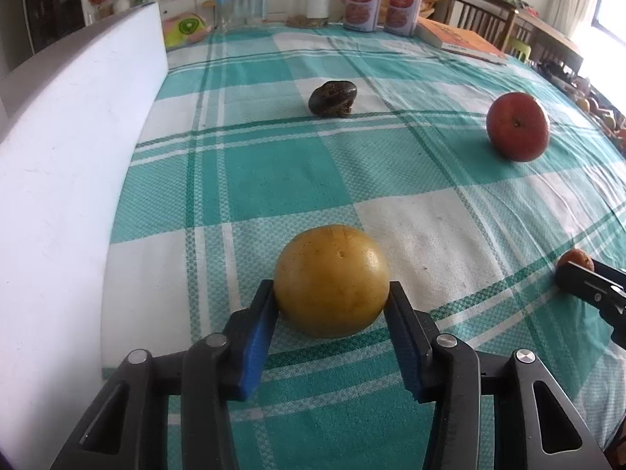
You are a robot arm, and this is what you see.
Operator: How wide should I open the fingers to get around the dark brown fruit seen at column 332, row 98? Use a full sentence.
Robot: The physical width of the dark brown fruit seen at column 332, row 98 comes out to 38 mm.
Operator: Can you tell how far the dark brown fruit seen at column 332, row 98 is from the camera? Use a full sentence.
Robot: Looking through the camera, the dark brown fruit seen at column 332, row 98 is about 204 mm away.
